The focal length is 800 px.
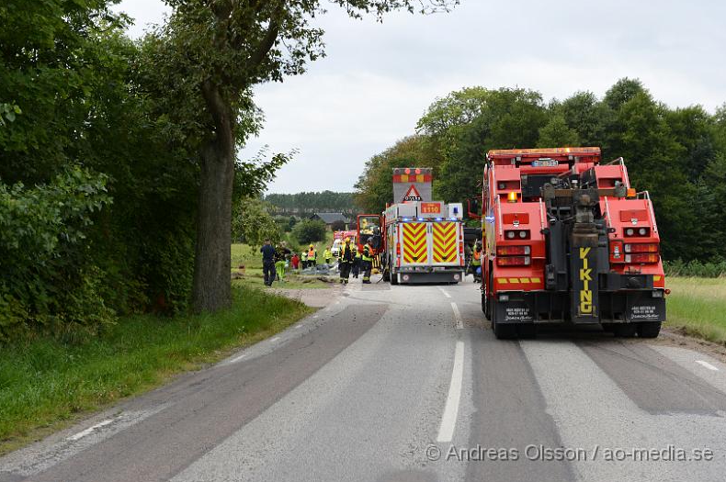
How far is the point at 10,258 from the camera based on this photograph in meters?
10.8

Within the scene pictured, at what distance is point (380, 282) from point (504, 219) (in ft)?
67.4

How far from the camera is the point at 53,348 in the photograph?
10924 millimetres

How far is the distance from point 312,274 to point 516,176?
85.8 ft

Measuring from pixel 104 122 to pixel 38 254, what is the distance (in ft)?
13.0

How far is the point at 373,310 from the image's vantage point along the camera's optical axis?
64.2ft

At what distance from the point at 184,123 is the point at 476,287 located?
52.5 feet

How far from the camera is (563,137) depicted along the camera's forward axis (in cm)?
5630

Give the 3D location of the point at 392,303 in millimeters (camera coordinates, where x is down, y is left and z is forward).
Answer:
(1703, -814, 21847)

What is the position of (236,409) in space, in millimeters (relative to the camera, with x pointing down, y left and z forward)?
(1681, 1256, 7972)

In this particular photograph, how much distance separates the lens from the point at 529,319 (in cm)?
1278

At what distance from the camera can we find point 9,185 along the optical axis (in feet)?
34.9

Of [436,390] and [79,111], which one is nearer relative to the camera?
[436,390]

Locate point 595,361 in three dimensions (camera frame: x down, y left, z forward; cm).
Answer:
(162, -312, 1079)

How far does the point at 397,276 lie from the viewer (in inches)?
1211

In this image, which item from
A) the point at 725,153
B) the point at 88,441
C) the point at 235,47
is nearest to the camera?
the point at 88,441

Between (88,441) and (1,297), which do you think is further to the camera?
(1,297)

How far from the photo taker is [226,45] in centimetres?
1439

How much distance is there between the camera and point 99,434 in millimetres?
7101

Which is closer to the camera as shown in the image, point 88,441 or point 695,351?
point 88,441

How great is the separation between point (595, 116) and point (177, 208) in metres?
47.7

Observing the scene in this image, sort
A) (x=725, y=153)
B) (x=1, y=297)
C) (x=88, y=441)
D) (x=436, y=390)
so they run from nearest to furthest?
(x=88, y=441) → (x=436, y=390) → (x=1, y=297) → (x=725, y=153)

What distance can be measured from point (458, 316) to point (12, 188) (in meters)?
10.2
